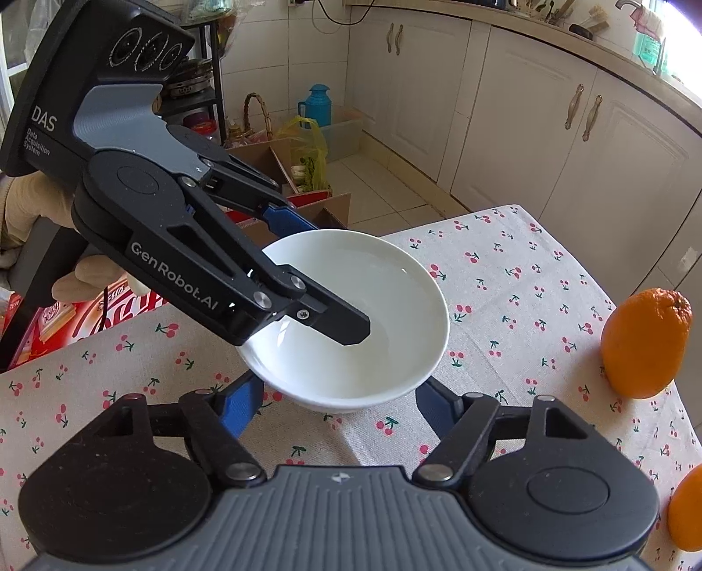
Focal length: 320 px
**depth of the surface at (606, 185) relative to the surface at (417, 431), how much more
[centimetres]**
The front-to-back separation from the surface at (417, 431) back to the surface at (606, 185) is 41.7 centimeters.

**Guess how far the surface at (413, 234) is from the lens. [centimetres]**
The distance from the camera to the surface at (413, 234) is 28.4 centimeters.

**If I'm looking through this camera, how far away is the surface at (487, 306) in centimetres?**
The surface at (487, 306) has a depth from the camera of 23.7 centimeters.

**How far apart are the surface at (343, 94) and the surface at (203, 41) in real space, point to point in centimetres?**
The segment joining the surface at (343, 94) and the surface at (203, 41) has a length of 79.1 centimeters.

**Which object lies further away from the lens, the surface at (203, 41) or the surface at (343, 94)?**
Of the two, the surface at (203, 41) and the surface at (343, 94), the farther is the surface at (343, 94).

**So how far away from us is the surface at (469, 141) in this picture in centimetres?**
Measured from the camera, the surface at (469, 141) is 97.2 centimeters away.

**Give the 3D distance separating the surface at (487, 306) and the surface at (469, 141). [centimetres]**
The 3D distance between the surface at (487, 306) and the surface at (469, 141) comes to 98.1 centimeters.

**How much is the distance from the surface at (417, 431) to the surface at (413, 234) in centimetres?**
Measured in 3D, the distance from the surface at (417, 431) to the surface at (413, 234) is 17.4 centimeters.

